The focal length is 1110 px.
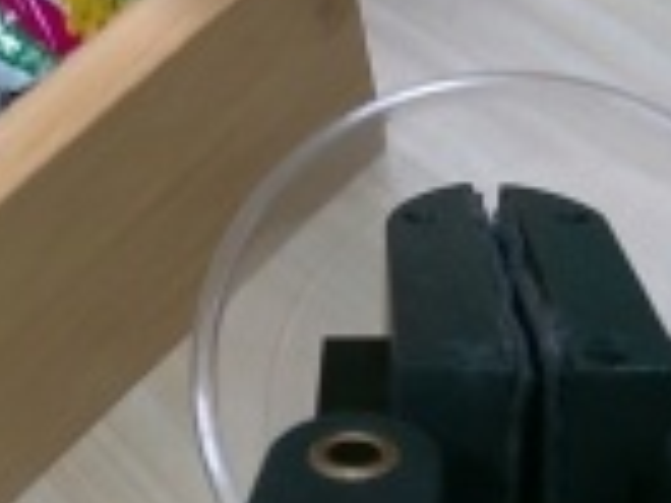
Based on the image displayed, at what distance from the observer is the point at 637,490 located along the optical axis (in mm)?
78

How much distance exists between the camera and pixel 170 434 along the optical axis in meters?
0.22

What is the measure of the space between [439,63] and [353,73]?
4.5 cm

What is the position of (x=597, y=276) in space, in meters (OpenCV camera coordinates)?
(0.022, 0.002, 0.092)

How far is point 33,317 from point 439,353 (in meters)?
0.12

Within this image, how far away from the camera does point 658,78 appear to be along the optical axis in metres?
0.24

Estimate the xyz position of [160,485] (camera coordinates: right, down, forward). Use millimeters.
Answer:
(-33, 45, 217)

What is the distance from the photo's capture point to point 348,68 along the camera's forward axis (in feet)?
0.69

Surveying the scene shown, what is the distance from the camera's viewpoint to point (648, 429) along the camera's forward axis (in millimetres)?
79

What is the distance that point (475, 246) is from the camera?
103 millimetres

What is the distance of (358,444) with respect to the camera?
75 millimetres

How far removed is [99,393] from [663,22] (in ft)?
0.49

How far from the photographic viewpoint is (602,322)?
0.09m

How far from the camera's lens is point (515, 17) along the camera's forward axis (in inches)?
10.01

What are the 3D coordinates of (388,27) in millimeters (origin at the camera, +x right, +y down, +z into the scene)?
(13, -53, 258)

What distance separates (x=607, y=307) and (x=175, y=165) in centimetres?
11.4
